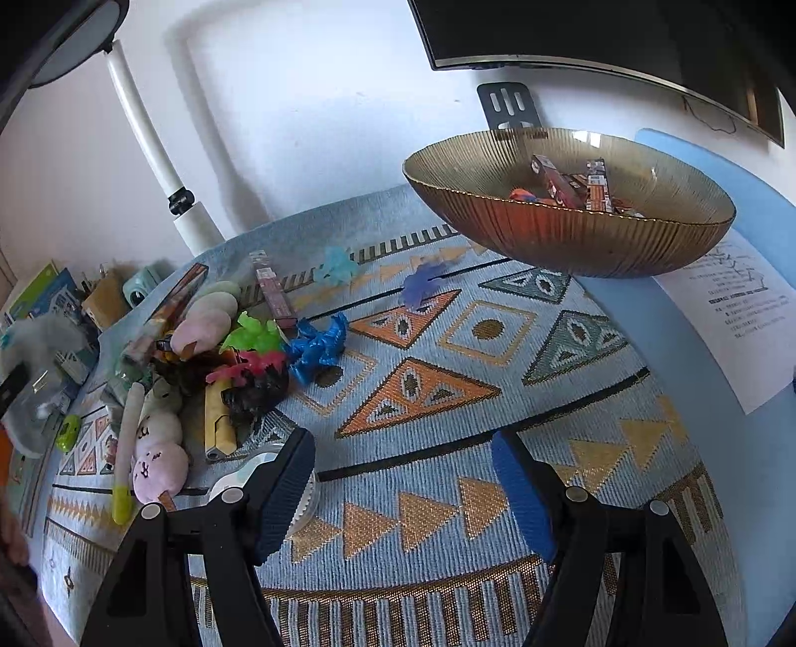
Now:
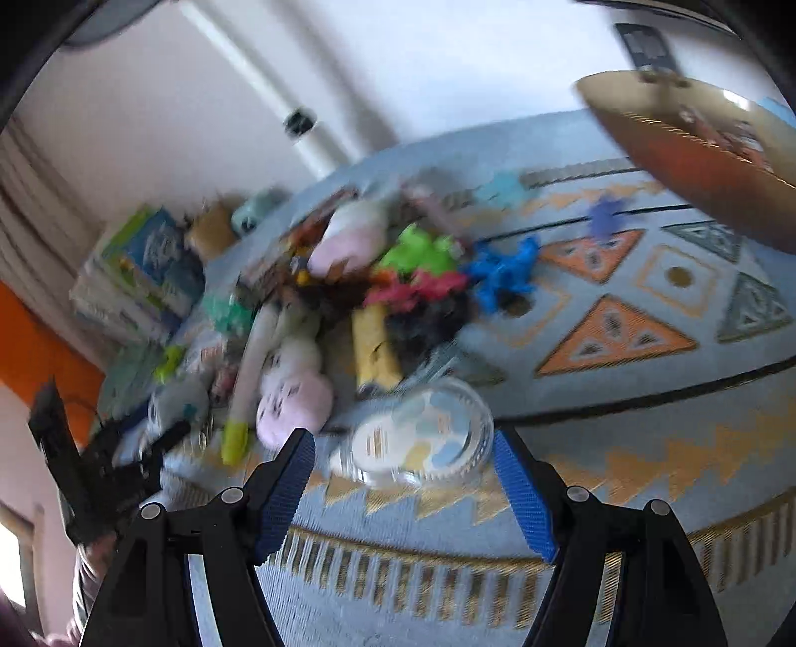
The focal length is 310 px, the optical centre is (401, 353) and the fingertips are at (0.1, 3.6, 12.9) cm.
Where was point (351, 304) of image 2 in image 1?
[204, 381]
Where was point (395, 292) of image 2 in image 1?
[232, 370]
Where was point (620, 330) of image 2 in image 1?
[416, 389]
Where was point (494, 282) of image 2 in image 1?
[304, 358]
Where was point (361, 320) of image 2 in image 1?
[209, 395]
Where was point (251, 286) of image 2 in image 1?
[135, 359]
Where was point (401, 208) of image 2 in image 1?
[251, 289]
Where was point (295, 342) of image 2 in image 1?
[160, 415]
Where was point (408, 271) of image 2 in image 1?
[243, 352]
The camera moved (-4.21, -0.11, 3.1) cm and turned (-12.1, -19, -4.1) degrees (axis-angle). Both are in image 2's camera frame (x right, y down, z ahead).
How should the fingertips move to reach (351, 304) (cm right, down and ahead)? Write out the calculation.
In image 1: (204, 381)
Lens distortion: too large to triangulate
Depth ≈ 20.1 cm
Right of the camera = (x - centre x) * depth / focal length = (351 - 401) * 20.1 / 310 = -3.2 cm
Down from the camera = (y - centre y) * depth / focal length = (304 - 353) * 20.1 / 310 = -3.2 cm
From the fingertips = (right, down, depth) - fingertips = (-3.2, -3.2, 20.1) - (0.1, 3.6, 12.9) = (-3.3, -6.8, 7.2) cm
Would closing now pinch that exact spot? no
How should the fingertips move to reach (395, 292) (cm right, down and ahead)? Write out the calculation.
In image 1: (232, 370)
Lens distortion: too large to triangulate
Depth ≈ 17.4 cm
Right of the camera = (x - centre x) * depth / focal length = (395 - 401) * 17.4 / 310 = -0.3 cm
Down from the camera = (y - centre y) * depth / focal length = (292 - 353) * 17.4 / 310 = -3.4 cm
From the fingertips = (right, down, depth) - fingertips = (-0.3, -3.4, 17.4) - (0.1, 3.6, 12.9) = (-0.4, -7.0, 4.5) cm
Would closing now pinch that exact spot? no
